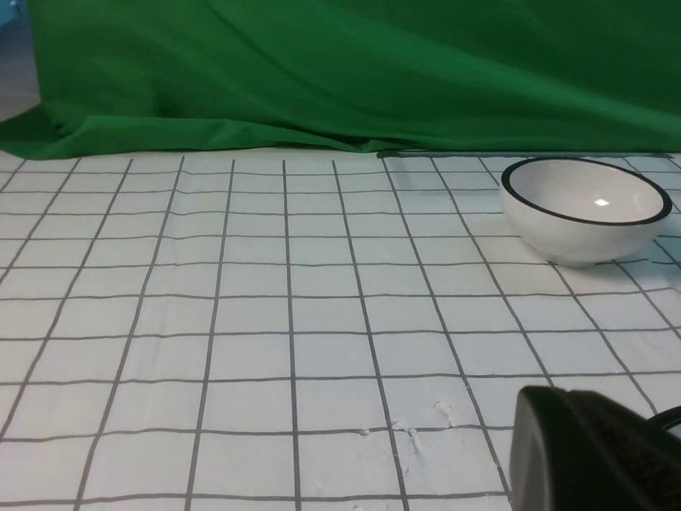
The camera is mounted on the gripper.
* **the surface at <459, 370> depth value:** 358 mm
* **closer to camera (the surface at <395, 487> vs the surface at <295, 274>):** the surface at <395, 487>
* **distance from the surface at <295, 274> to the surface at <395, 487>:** 184 mm
